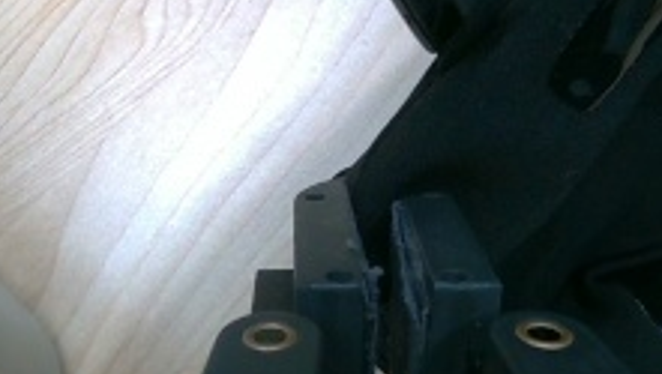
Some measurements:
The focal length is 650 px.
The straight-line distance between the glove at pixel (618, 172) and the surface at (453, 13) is 3.9 inches.
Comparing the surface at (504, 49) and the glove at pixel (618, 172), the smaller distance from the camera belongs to the surface at (504, 49).
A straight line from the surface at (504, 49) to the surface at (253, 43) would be 4.9 inches long.
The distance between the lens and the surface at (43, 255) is 7.7 inches.
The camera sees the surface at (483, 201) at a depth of 4.5 inches.
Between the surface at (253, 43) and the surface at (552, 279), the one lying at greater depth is the surface at (253, 43).
